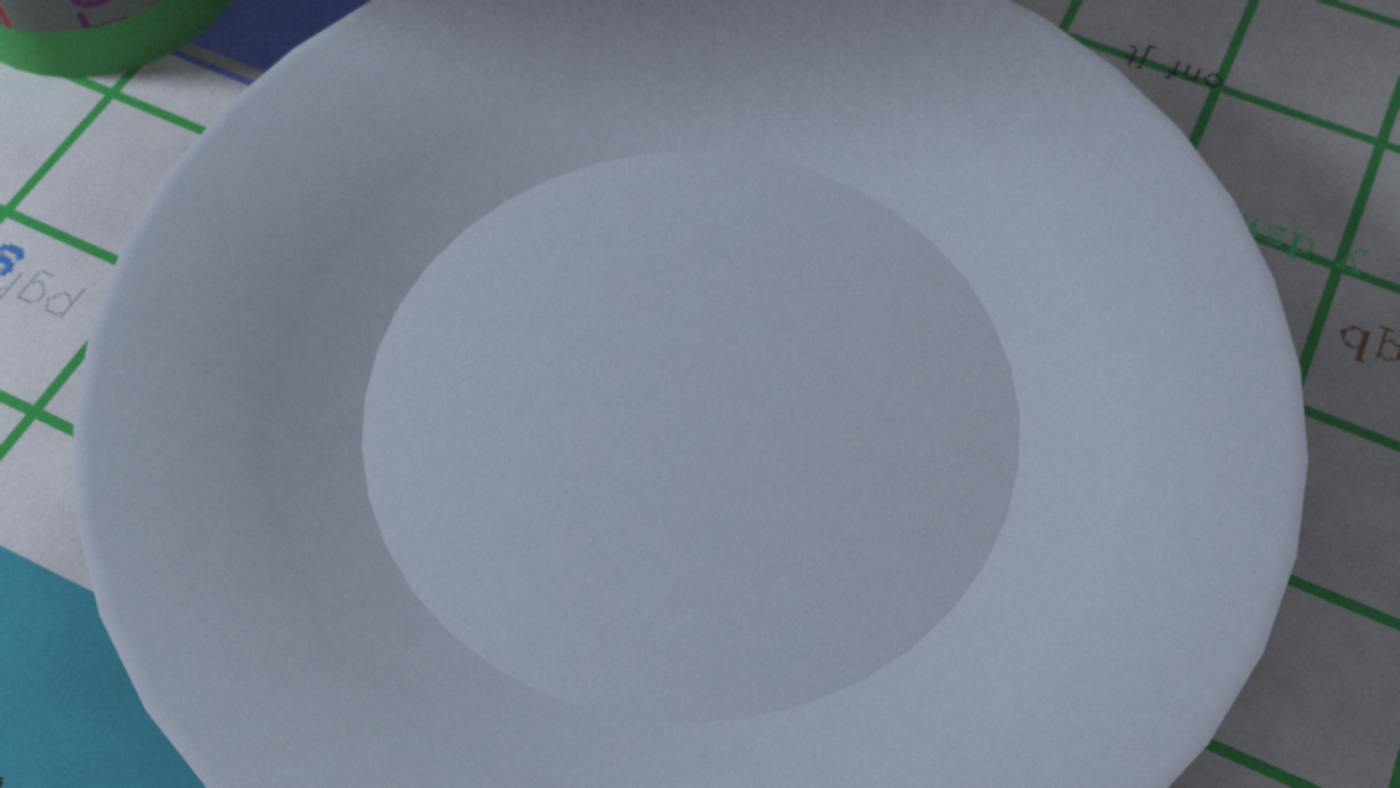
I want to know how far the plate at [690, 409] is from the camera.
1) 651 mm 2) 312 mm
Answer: 2)
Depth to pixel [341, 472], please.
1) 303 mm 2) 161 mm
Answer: 1)
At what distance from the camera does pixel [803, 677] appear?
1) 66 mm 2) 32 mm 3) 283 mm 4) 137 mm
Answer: 3)
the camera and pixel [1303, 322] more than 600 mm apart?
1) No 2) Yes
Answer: 1)
